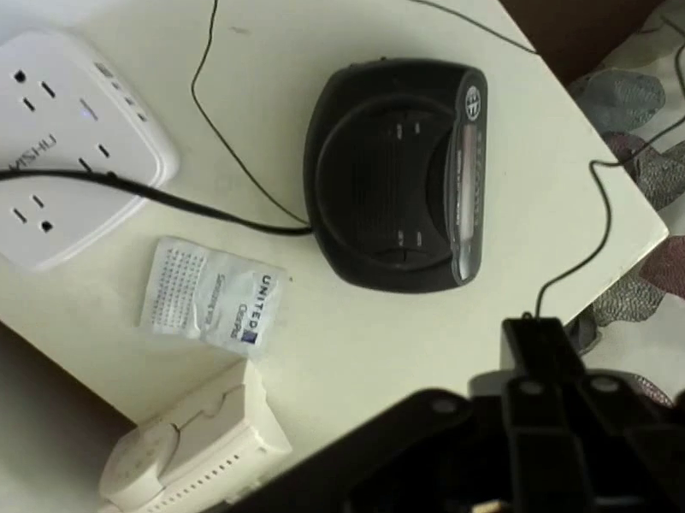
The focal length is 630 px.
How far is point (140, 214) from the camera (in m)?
0.375
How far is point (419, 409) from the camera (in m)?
0.118
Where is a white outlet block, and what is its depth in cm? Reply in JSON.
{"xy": [38, 146], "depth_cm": 32.3}
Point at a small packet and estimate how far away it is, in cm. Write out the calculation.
Pixel: (214, 296)
Edges: (148, 281), (274, 313)
Span in pixels = √((274 − 148)² + (313 − 281)²) = 130 px
Physical span ≈ 7.8 cm
Distance = focal length × physical span ÷ span in pixels = 630 × 7.8 ÷ 130 = 37.8 cm
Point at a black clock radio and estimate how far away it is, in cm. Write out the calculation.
Pixel: (393, 177)
Edges: (389, 292), (398, 59)
Span in pixels = √((398 − 389)² + (292 − 59)²) = 233 px
Physical span ≈ 13.3 cm
Distance = focal length × physical span ÷ span in pixels = 630 × 13.3 ÷ 233 = 36.0 cm
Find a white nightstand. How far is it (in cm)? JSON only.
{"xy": [350, 347], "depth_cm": 41.8}
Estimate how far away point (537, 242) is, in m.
0.417
